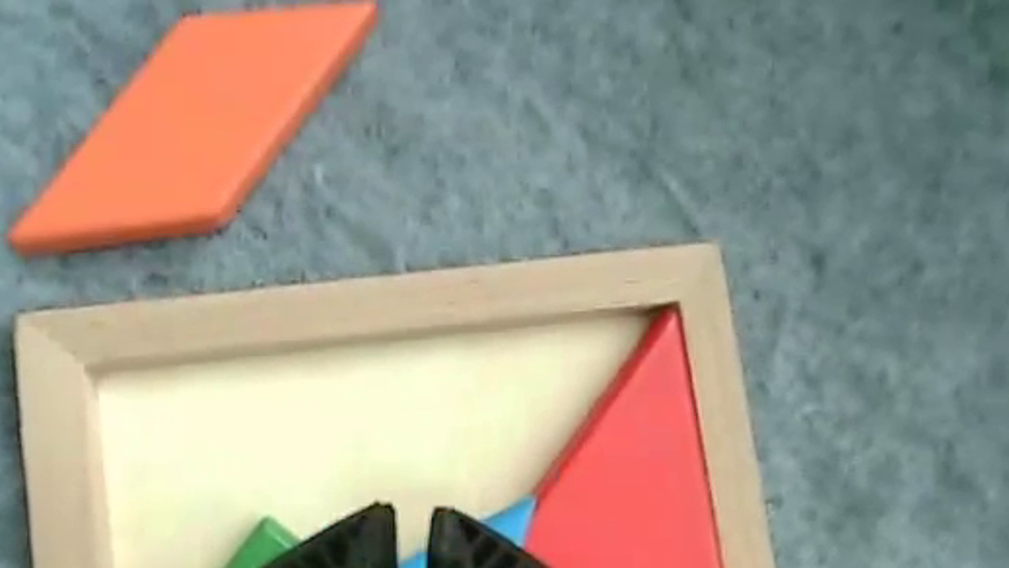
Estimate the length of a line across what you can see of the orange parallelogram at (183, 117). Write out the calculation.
Physical span ≈ 2.6 cm
Edges: (132, 76), (259, 178)
Span in pixels = √((259 - 132)² + (178 - 76)²) = 163 px
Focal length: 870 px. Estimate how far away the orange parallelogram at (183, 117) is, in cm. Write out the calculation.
Depth = focal length × physical span / span in pixels = 870 × 2.6 / 163 = 13.9 cm
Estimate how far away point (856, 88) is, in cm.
17.8
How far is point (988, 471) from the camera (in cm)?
17.0
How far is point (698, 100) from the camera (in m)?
0.173
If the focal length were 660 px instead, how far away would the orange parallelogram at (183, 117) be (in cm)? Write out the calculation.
Depth = focal length × physical span / span in pixels = 660 × 2.6 / 163 = 10.5 cm
